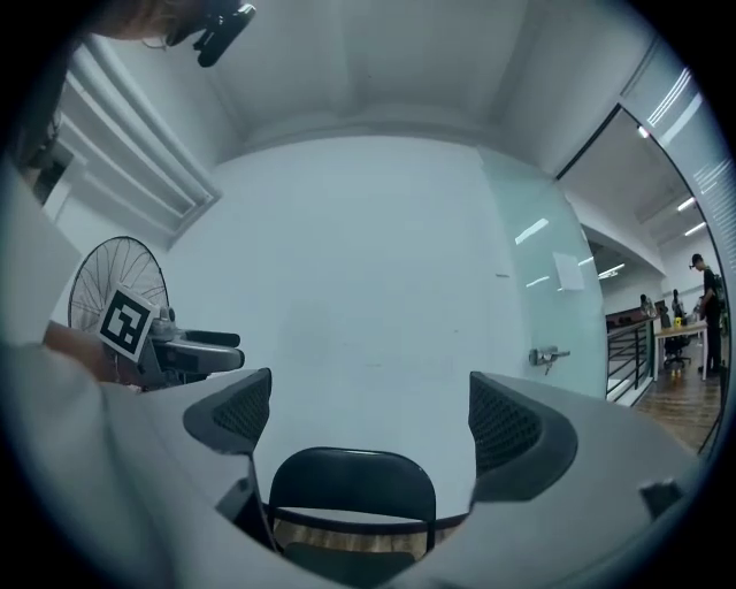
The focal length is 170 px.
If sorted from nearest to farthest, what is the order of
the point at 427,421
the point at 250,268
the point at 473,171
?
the point at 427,421 < the point at 250,268 < the point at 473,171

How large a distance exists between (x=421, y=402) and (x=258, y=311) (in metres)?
0.854

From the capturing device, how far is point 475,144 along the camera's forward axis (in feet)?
3.293

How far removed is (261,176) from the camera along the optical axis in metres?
0.985

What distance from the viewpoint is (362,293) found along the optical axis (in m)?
0.764

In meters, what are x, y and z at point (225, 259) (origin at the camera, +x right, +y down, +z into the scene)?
(-0.838, -0.190, 0.843)

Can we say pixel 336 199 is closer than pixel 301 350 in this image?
No

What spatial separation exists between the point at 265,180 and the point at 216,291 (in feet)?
2.643

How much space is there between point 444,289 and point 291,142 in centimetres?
156.1

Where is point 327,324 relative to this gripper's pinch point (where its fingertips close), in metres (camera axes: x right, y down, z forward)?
(-0.173, 0.093, 0.630)

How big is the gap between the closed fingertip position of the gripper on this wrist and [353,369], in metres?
0.642

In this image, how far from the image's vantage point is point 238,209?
0.927 meters

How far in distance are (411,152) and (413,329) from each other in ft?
3.757

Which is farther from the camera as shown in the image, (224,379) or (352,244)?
(352,244)

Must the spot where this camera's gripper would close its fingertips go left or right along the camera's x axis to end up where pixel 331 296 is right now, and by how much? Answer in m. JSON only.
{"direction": "left", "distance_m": 0.157}

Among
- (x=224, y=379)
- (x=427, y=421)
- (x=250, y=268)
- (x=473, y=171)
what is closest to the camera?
(x=224, y=379)

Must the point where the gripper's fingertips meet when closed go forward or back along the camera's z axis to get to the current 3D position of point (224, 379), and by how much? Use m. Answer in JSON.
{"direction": "back", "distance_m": 0.051}

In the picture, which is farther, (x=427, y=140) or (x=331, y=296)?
(x=427, y=140)

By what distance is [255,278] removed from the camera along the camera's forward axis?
803 millimetres

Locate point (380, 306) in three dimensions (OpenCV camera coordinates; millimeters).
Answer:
(51, 65, 748)

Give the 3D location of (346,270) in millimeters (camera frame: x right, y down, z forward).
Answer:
(-100, -96, 793)

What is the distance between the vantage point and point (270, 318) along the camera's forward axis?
0.751 metres

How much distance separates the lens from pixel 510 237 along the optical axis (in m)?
0.804

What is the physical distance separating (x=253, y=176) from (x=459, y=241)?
144.4cm

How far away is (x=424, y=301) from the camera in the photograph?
0.745 metres

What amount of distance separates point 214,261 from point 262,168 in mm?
765

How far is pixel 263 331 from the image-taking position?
2.414ft
